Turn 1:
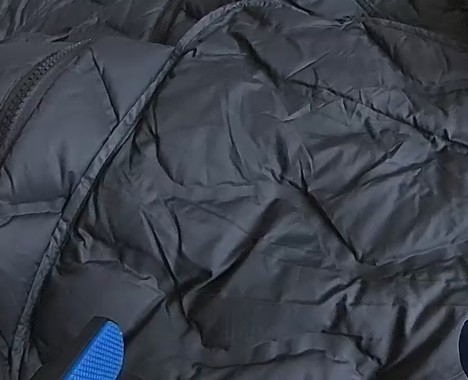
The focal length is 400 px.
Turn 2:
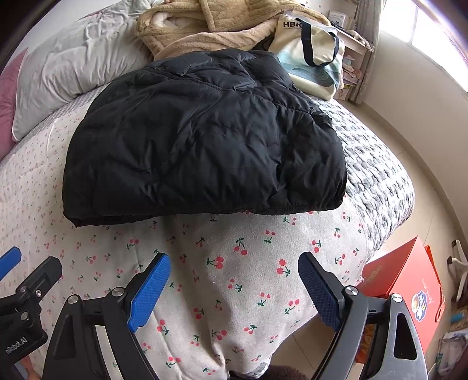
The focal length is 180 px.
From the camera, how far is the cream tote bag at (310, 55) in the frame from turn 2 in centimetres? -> 37.1 centimeters
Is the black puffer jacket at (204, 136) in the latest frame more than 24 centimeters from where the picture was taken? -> No
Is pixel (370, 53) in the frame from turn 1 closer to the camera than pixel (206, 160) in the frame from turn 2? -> No
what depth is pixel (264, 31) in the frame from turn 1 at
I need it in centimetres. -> 23.7 centimeters
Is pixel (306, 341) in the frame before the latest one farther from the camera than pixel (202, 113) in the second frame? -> Yes
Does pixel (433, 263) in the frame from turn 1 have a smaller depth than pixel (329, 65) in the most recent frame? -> Yes
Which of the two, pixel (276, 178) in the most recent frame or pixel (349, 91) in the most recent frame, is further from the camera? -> Pixel (349, 91) in the most recent frame
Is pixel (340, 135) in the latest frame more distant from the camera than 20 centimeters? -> Yes
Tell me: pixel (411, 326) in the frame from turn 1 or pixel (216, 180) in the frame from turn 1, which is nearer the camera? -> Pixel (411, 326) in the frame from turn 1
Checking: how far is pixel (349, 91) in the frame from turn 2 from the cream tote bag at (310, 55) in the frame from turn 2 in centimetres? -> 158.9 centimeters
